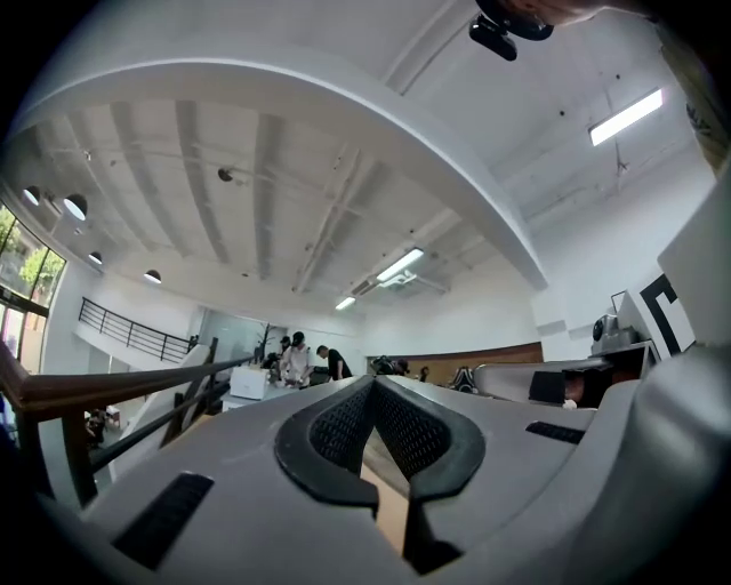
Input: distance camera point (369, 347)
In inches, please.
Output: ~222.9 inches
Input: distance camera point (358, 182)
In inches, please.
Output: ~81.1 inches
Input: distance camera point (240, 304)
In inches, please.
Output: ~184.1 inches
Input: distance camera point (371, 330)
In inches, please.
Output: ~228.5 inches
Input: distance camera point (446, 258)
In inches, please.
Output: ~125.7 inches
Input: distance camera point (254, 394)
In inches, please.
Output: ~47.7 inches
